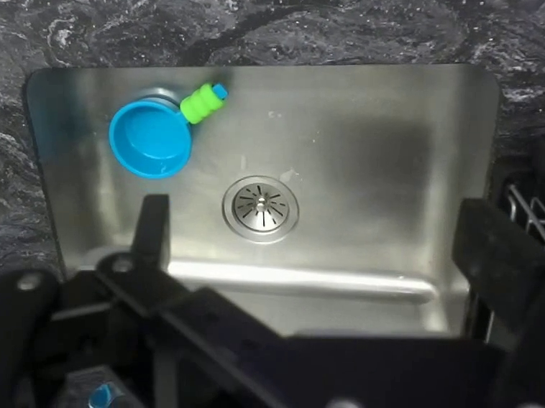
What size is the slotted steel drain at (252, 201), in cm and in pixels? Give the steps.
Actual size ≈ 11.3 cm
Edge pixels: (234, 183), (285, 233)
Size in pixels = sqrt((285 - 234)^2 + (233 - 183)^2) = 71 px
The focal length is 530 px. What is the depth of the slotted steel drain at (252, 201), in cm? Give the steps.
Depth = focal length * actual size / size in pixels = 530 * 11.3 / 71 = 84.4 cm
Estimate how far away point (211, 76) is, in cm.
71.5
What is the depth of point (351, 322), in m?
0.751
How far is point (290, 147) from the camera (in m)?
0.746
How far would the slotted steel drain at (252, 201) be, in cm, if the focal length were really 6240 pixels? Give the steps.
Depth = focal length * actual size / size in pixels = 6240 * 11.3 / 71 = 993.1 cm
